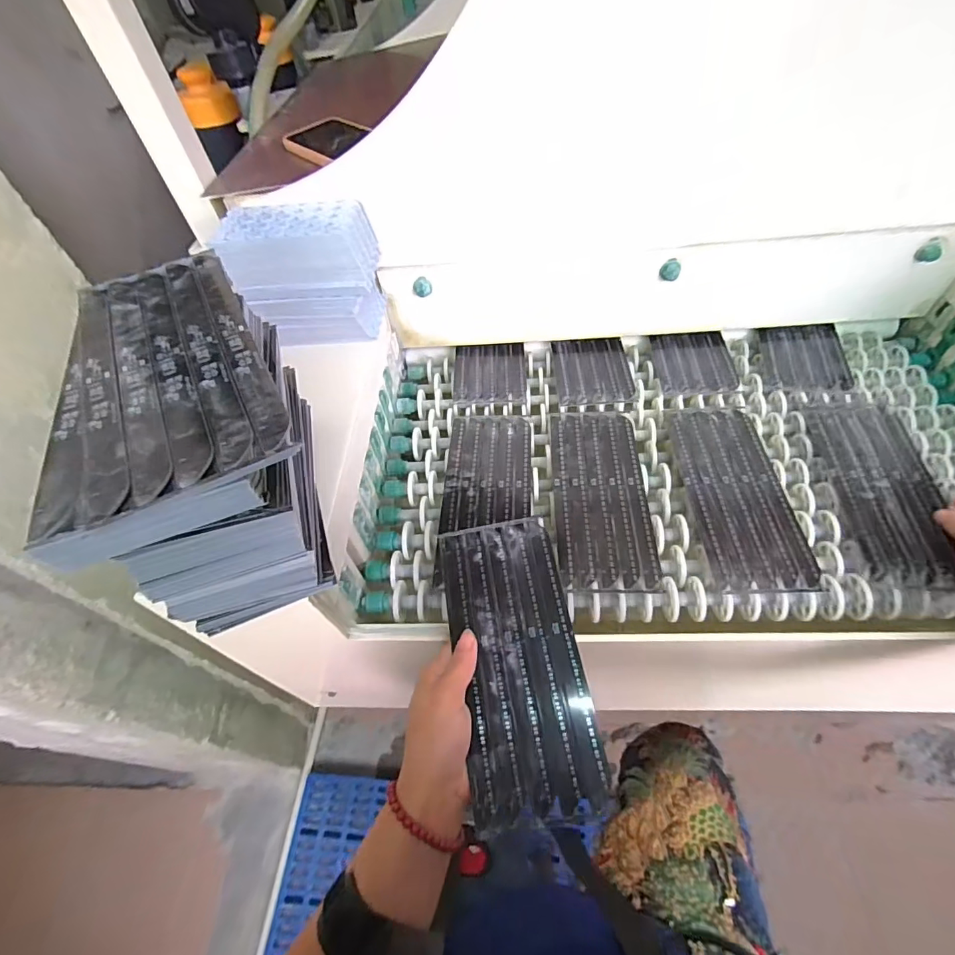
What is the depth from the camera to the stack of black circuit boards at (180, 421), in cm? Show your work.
Opposite edges: (204, 253), (204, 635)
Physical size across the line of sight: about 27.7 cm
Size in pixels = 635 - 253 = 382 px
Focal length: about 480 px
Distance from the camera = focal length * physical size / size in pixels = 480 * 27.7 / 382 = 34.8 cm
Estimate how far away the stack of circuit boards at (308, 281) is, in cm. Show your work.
Opposite edges: (210, 246), (379, 246)
Physical size across the line of sight: about 19.2 cm
Size in pixels = 379 - 210 = 169 px
Distance from the camera = focal length * physical size / size in pixels = 480 * 19.2 / 169 = 54.5 cm
